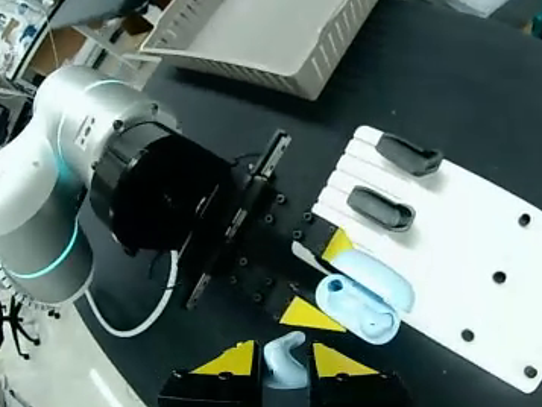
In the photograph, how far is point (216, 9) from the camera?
0.54 m

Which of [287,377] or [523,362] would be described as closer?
[287,377]

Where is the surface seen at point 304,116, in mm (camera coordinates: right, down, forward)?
(40, -108, 383)

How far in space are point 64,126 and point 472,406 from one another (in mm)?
459

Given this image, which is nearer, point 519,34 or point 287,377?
point 287,377

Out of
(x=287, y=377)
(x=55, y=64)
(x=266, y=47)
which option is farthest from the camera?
(x=55, y=64)

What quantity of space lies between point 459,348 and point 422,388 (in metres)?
0.05

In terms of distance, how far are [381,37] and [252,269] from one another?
13.83 inches

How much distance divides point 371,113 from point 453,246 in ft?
0.57

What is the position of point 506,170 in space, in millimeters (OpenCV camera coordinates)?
(237, -37, 260)

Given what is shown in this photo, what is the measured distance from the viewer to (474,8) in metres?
0.40

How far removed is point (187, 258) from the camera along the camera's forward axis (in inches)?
8.01

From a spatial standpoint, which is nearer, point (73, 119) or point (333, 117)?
point (73, 119)

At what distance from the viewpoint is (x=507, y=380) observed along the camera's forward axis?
0.20 meters

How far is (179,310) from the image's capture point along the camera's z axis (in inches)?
15.54

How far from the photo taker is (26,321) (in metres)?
2.21

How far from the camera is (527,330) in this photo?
0.21 m

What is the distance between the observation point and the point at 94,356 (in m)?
1.64

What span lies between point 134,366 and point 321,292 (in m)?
0.39

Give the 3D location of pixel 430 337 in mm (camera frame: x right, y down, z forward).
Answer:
(150, 126, 257)

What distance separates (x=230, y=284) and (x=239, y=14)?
0.46 metres

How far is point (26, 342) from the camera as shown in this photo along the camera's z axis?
2173 mm

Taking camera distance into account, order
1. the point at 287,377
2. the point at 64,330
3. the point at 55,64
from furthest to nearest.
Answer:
the point at 55,64
the point at 64,330
the point at 287,377
